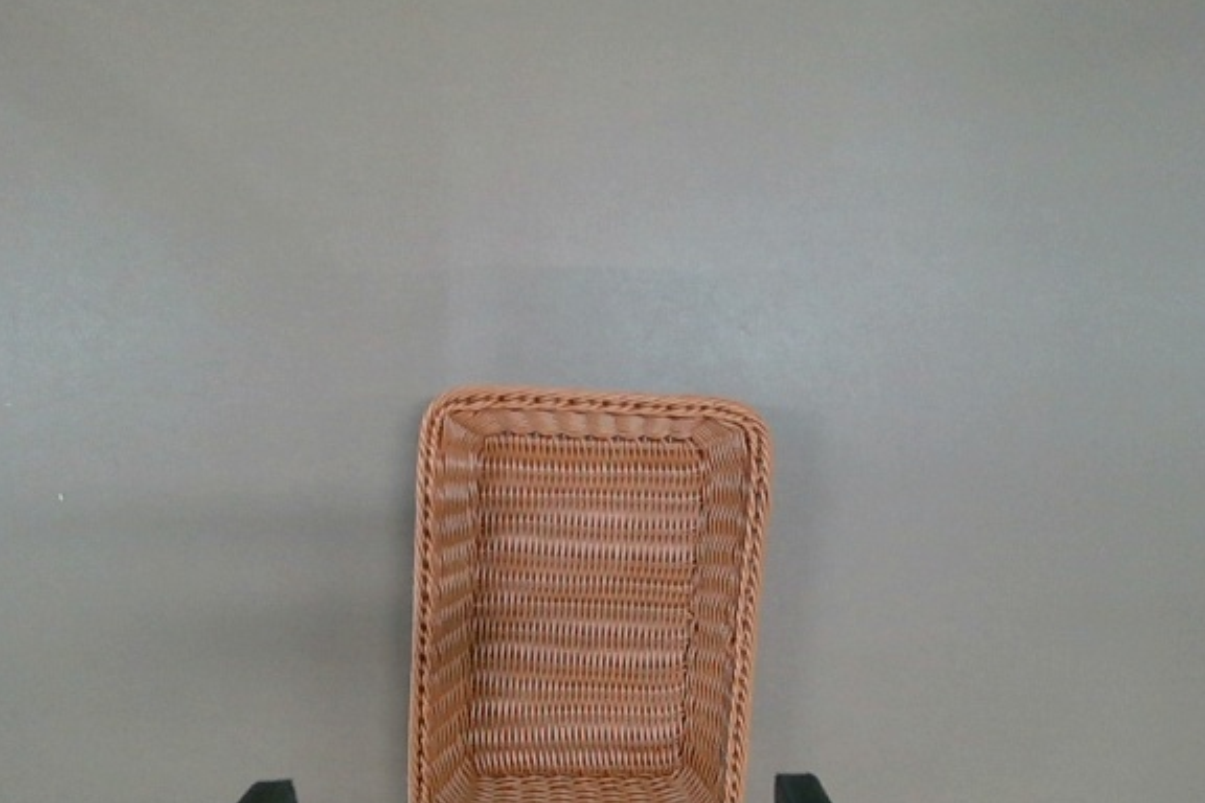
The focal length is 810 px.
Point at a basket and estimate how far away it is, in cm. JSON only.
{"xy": [593, 523], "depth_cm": 62.0}
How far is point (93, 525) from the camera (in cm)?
62.1
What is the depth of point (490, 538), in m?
0.62
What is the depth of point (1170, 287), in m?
0.60
